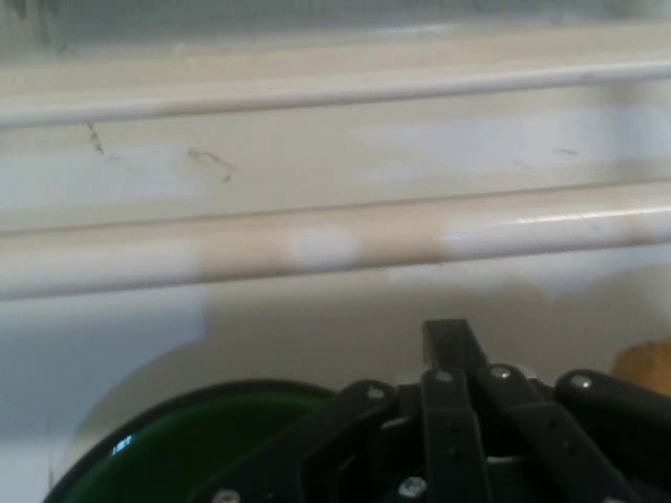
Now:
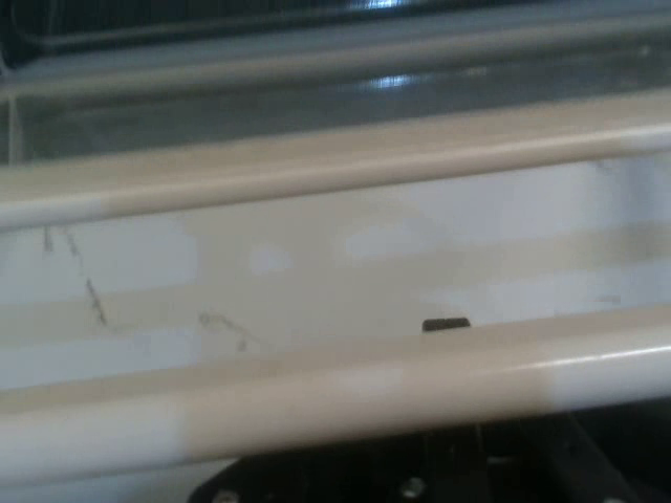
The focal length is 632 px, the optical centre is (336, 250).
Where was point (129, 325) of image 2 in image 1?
[124, 157]
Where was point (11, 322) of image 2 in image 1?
[15, 150]
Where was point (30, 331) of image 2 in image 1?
[33, 159]
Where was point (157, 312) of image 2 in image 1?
[150, 148]
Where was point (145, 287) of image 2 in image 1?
[139, 126]
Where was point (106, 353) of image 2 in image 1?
[102, 180]
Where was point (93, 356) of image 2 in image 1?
[91, 182]
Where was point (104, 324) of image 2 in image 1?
[101, 155]
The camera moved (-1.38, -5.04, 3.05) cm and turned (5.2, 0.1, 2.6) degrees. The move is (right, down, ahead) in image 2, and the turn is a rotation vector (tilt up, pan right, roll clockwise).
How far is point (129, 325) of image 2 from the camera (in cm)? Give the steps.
Match in image 1: (124, 157)
Lens distortion: small
Without the rotation = (124, 157) rotated by (-5.2, -0.1, -2.6) degrees = (122, 225)
Disparity in y = 225 − 325 = -100 px
Pixels from centre = 225 − 250 = -25 px
Depth = (focal length × move down − pixels from centre × move ahead) ÷ disparity = (632 × (-5.04) − (-25) × 3.05) ÷ (-100) = (-3185.28 − (-76.25)) ÷ (-100) = -3109.03 ÷ (-100) = 31.1 cm
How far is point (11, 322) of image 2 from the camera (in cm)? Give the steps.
Match in image 1: (15, 150)
Lens distortion: small
Without the rotation = (15, 150) rotated by (-5.2, -0.1, -2.6) degrees = (14, 223)
Disparity in y = 223 − 322 = -99 px
Pixels from centre = 223 − 250 = -27 px
Depth = (focal length × move down − pixels from centre × move ahead) ÷ disparity = (632 × (-5.04) − (-27) × 3.05) ÷ (-99) = (-3185.28 − (-82.35)) ÷ (-99) = -3102.93 ÷ (-99) = 31.3 cm
